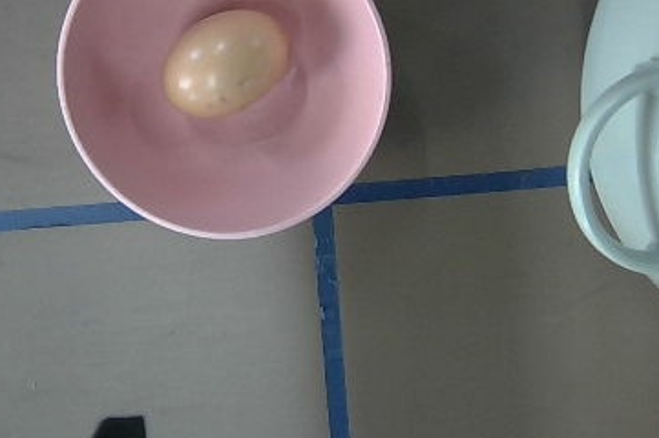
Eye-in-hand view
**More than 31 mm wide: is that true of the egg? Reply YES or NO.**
YES.

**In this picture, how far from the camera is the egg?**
Around 359 mm.

